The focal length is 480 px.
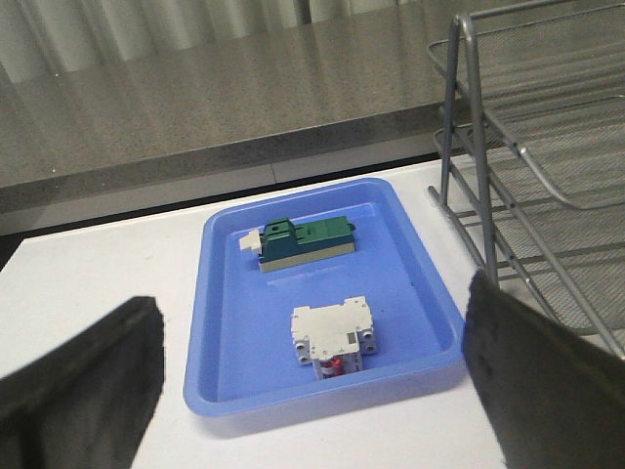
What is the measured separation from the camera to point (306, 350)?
1.461 feet

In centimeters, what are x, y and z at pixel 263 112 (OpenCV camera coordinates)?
(-8.0, -16.0, 76.8)

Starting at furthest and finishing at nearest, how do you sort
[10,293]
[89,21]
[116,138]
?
1. [89,21]
2. [116,138]
3. [10,293]

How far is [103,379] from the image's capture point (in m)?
0.081

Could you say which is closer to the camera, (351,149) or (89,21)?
(351,149)

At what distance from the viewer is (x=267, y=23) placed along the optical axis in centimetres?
117.4

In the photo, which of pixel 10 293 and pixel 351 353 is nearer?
pixel 351 353

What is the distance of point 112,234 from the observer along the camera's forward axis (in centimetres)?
72.8

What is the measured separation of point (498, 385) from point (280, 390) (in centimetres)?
33.8

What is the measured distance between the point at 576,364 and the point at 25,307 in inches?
27.22

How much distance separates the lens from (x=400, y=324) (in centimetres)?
47.8

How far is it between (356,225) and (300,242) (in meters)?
0.097

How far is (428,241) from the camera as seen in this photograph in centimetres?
58.0

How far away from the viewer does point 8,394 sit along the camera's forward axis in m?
0.065

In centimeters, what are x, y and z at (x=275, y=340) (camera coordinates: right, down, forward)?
(-3.8, 13.1, 49.2)

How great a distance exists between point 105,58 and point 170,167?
2.221 ft

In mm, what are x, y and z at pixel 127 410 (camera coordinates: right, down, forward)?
(-34, 37, 89)

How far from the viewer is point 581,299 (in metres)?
0.309

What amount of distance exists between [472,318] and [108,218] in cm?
74.6

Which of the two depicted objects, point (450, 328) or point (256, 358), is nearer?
point (450, 328)

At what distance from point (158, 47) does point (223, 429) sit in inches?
40.60

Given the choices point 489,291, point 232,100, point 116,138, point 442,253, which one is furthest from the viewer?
point 232,100

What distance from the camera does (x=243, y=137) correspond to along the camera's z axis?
2.305ft
